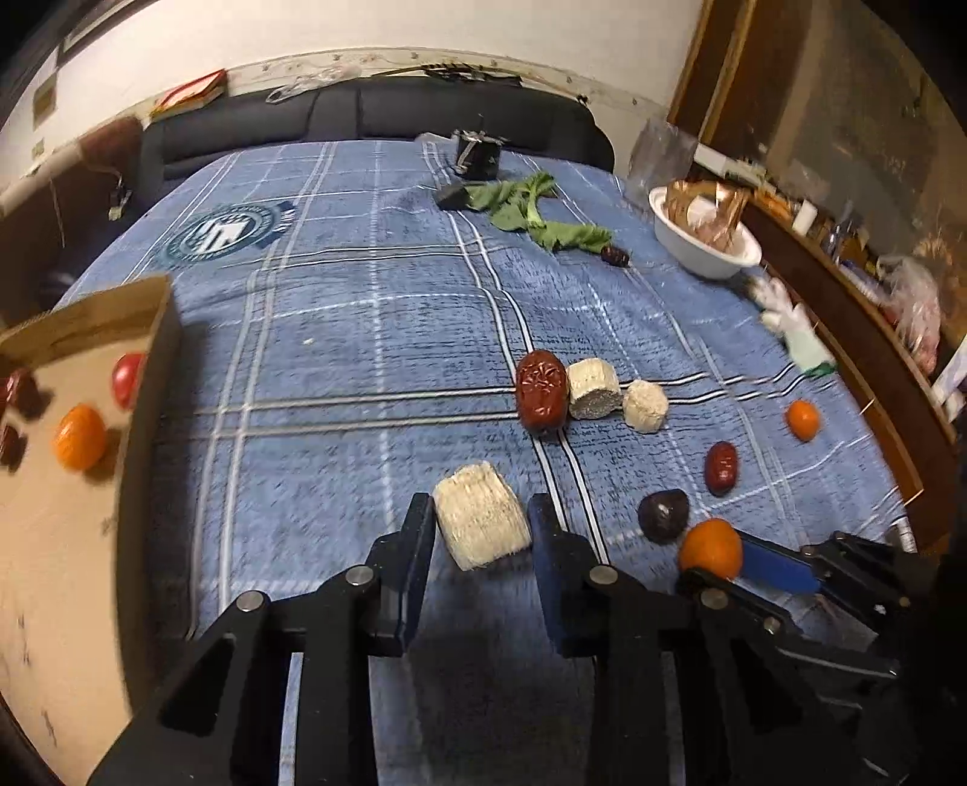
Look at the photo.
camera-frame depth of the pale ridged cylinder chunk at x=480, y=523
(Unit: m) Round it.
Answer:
Approximately 0.11 m.
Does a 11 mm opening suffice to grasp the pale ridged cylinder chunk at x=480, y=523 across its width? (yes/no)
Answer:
No.
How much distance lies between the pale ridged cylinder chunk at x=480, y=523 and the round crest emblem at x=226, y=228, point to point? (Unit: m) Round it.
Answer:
About 0.35 m apart.
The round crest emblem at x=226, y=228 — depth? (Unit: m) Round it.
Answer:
About 0.26 m from the camera.
